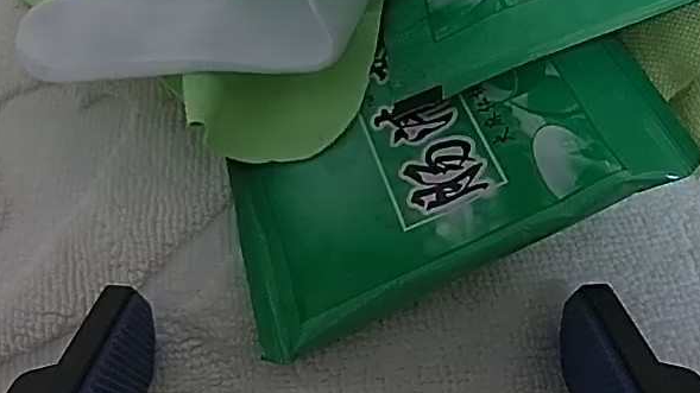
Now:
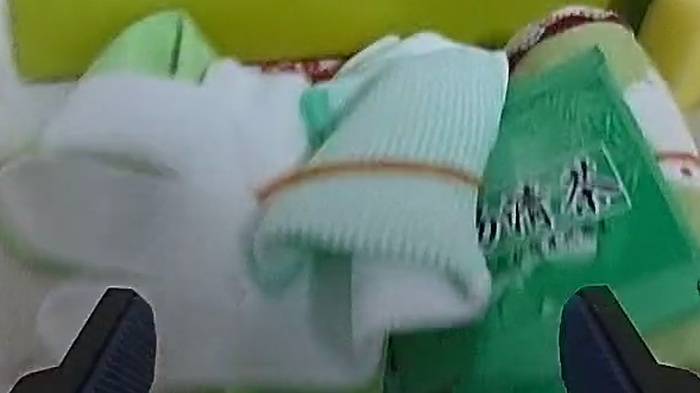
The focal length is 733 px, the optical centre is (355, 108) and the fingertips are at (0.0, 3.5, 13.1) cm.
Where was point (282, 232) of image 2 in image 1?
out of view
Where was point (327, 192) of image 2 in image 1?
out of view
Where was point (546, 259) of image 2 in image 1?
out of view
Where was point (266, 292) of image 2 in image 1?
out of view
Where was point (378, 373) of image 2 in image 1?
[356, 51]
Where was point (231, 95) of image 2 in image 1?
out of view
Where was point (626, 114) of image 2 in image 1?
out of view
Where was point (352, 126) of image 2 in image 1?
out of view
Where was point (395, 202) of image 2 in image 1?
out of view
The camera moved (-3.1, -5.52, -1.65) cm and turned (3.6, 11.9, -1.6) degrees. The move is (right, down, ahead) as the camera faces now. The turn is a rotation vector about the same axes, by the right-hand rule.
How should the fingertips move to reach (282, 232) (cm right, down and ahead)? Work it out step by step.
In image 1: out of view, so can't triangulate
Depth by eye ~ 13.9 cm
Right of the camera = (x - centre x) * depth / focal length = (282 - 355) * 13.9 / 733 = -1.4 cm
Down from the camera = (y - centre y) * depth / focal length = (232 - 108) * 13.9 / 733 = 2.4 cm
From the fingertips = (right, down, depth) - fingertips = (-1.4, 2.4, 13.9) - (0.0, 3.5, 13.1) = (-1.4, -1.1, 0.8) cm
Between the fingers? maybe
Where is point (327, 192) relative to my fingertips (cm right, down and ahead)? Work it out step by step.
In image 1: out of view, so can't triangulate
Depth by eye ~ 14.5 cm
Right of the camera = (x - centre x) * depth / focal length = (327 - 355) * 14.5 / 733 = -0.6 cm
Down from the camera = (y - centre y) * depth / focal length = (192 - 108) * 14.5 / 733 = 1.7 cm
From the fingertips = (right, down, depth) - fingertips = (-0.6, 1.7, 14.5) - (0.0, 3.5, 13.1) = (-0.6, -1.8, 1.4) cm
Between the fingers? no
